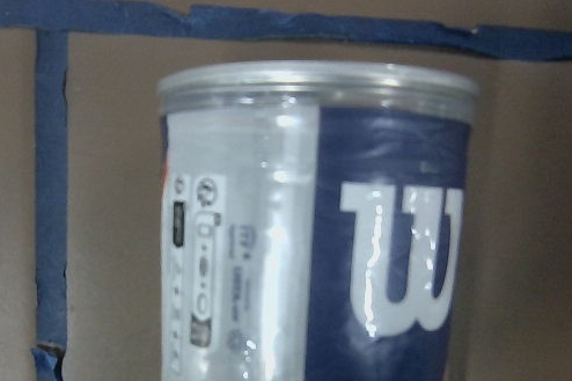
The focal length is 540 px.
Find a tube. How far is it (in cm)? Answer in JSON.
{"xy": [325, 341], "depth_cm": 10.8}
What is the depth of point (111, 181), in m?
0.172
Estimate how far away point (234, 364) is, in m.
0.112
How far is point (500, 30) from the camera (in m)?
0.169
